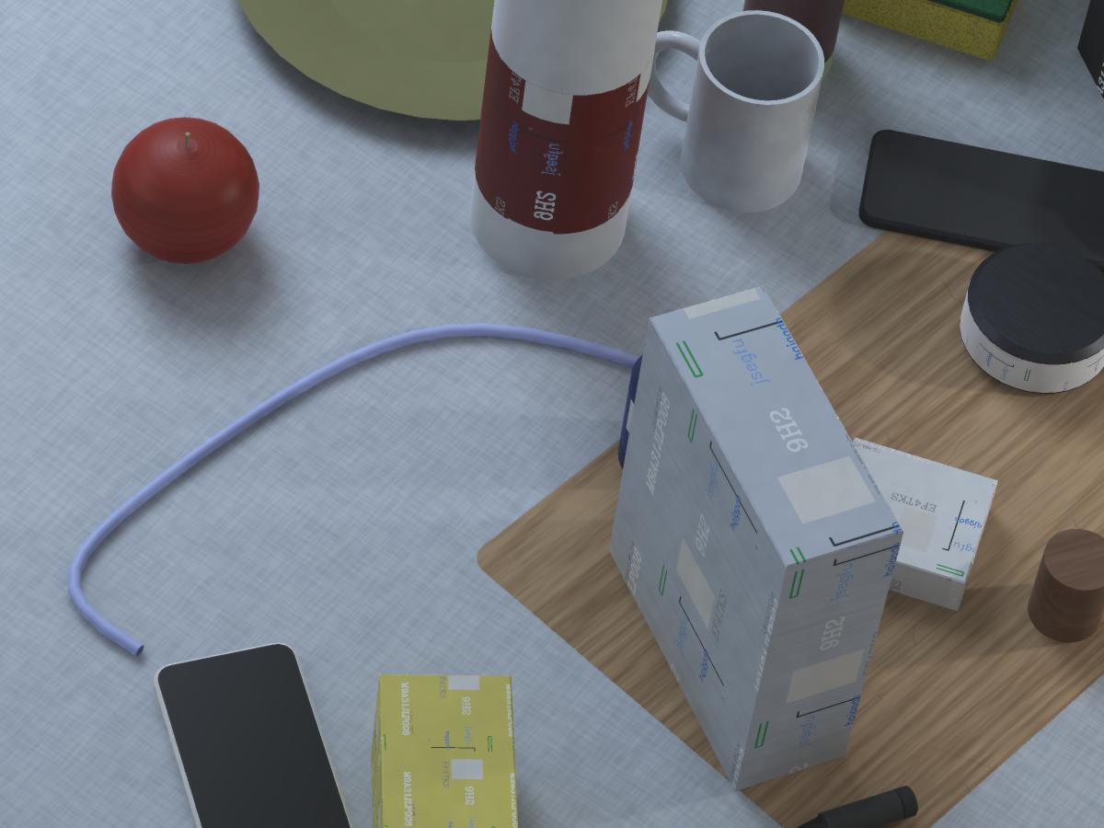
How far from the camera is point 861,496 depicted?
83.82 inches

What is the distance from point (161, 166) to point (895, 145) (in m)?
0.431

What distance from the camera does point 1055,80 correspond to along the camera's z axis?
8.453 ft

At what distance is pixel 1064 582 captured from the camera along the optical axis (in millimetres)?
2297

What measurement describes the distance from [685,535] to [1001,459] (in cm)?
25.7

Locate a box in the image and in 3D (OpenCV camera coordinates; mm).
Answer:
(752,536), at (97, 59, 2132)

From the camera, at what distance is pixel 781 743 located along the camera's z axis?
7.340ft

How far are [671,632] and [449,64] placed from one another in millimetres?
419

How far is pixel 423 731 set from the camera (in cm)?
217.5

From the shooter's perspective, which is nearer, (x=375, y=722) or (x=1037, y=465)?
(x=375, y=722)

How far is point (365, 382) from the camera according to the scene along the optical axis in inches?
94.35

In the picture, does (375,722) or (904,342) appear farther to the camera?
(904,342)

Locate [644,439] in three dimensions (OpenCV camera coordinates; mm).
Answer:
(47, 13, 2240)

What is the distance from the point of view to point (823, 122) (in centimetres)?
254.0

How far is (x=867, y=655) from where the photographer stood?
86.67 inches

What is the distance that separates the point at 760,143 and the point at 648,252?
89mm

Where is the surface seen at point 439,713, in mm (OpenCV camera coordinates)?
(-56, 148, 2182)

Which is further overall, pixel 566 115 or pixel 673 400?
pixel 566 115
